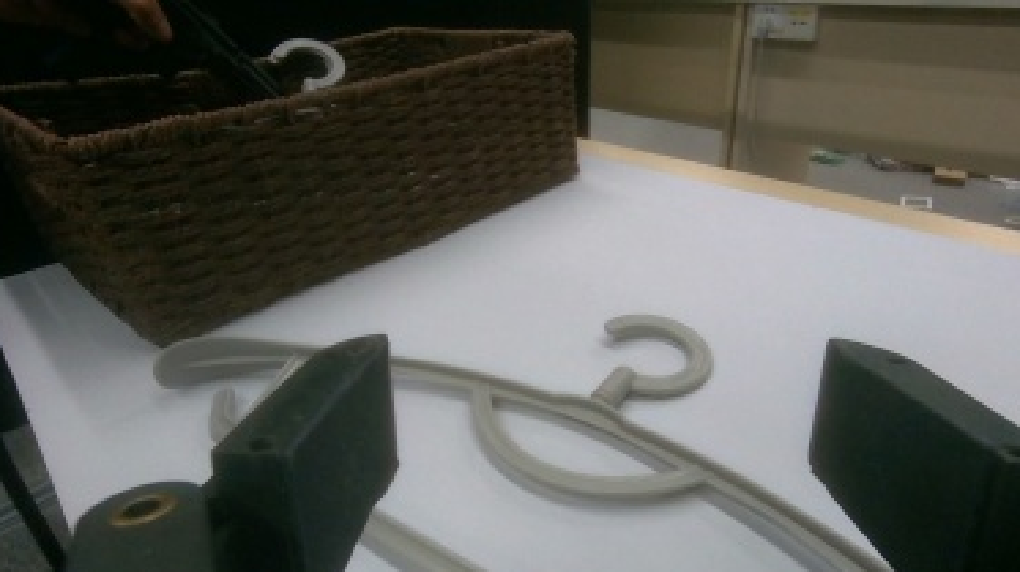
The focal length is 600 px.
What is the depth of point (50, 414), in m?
0.31
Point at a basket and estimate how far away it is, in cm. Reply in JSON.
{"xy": [310, 165], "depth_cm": 37.9}
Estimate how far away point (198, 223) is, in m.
0.35
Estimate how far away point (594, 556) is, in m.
0.22
